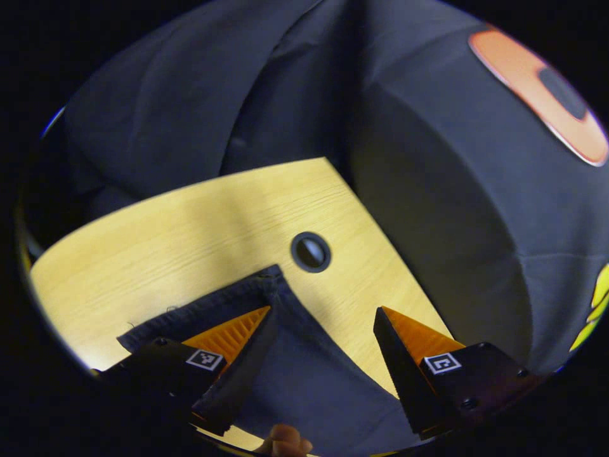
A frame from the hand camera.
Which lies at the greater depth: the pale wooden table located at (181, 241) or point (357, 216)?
Point (357, 216).
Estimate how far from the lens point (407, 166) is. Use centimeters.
About 26.8 cm.
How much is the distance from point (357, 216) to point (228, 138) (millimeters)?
About 435 mm.
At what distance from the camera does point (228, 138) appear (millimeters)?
About 497 mm.
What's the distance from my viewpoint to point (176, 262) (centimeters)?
About 18.9 cm.
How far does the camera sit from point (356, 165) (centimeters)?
About 35.9 cm.
